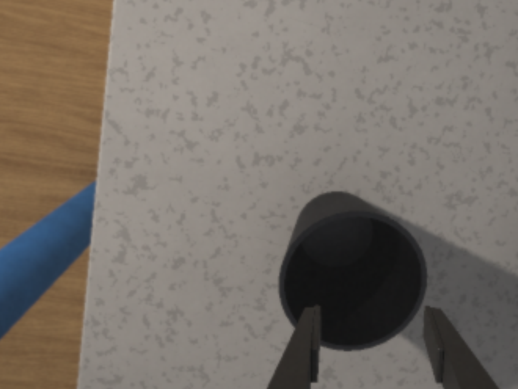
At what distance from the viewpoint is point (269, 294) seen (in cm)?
36.7

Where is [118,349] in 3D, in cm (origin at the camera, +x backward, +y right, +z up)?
(-37.9, -9.0, -10.2)

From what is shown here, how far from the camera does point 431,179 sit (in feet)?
1.127

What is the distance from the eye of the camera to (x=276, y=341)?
0.376 metres

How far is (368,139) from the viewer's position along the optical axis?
0.338 metres

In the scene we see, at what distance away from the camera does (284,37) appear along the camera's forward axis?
324 mm

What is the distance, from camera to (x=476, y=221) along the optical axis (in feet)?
1.149

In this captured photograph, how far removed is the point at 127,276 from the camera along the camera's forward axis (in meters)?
0.366

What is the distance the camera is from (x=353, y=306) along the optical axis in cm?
31.4

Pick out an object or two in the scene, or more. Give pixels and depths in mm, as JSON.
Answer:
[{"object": "cup", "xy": [352, 272], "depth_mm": 346}]

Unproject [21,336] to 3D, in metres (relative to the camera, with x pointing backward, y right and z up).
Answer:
(-1.362, -0.538, -0.327)
